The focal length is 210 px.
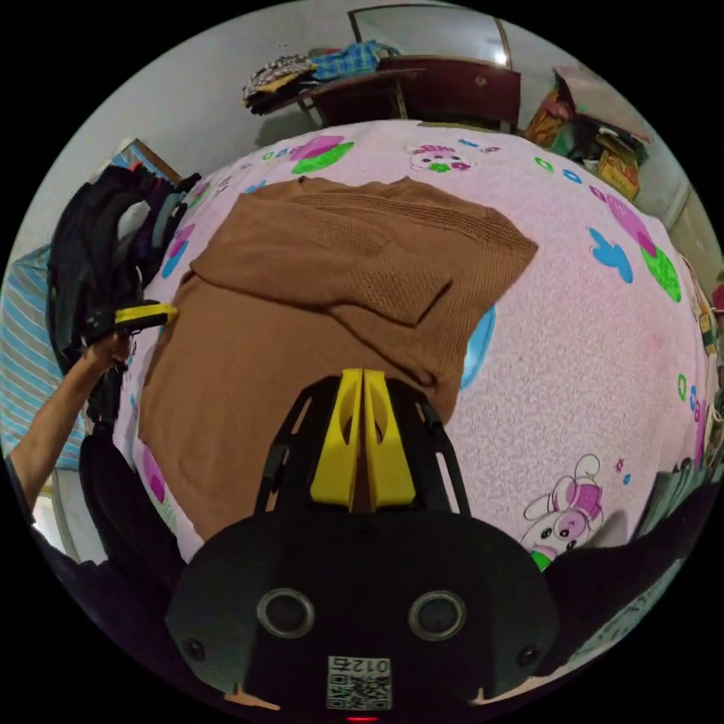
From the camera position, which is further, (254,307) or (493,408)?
(254,307)

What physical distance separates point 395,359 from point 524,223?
0.277 metres

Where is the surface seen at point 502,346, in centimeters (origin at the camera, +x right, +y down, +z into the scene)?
(14.6, -2.5, 19.0)

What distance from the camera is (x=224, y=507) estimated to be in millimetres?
243

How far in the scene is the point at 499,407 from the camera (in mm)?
181

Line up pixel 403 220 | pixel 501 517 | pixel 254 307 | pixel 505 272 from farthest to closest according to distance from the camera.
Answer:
pixel 254 307
pixel 403 220
pixel 505 272
pixel 501 517

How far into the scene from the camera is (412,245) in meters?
0.224

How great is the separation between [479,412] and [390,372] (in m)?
0.097

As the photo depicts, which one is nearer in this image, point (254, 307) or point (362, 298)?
point (362, 298)

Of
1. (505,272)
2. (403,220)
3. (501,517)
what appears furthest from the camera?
(403,220)

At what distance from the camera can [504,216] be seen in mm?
199

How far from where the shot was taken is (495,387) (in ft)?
0.609

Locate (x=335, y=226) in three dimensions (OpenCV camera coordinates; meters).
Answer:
(-0.036, -0.200, 0.257)

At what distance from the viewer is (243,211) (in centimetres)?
34.8

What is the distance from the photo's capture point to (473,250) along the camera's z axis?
20.3 cm

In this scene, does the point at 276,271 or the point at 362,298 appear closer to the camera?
the point at 362,298

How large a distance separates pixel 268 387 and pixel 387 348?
15.3 centimetres

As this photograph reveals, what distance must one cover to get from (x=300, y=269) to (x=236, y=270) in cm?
15.1

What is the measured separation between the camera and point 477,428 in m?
0.184

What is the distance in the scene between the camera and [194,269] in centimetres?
34.7

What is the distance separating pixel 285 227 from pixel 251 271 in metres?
0.092

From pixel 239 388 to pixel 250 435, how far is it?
0.220 feet

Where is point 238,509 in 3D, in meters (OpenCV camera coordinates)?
(-0.174, 0.198, 0.235)
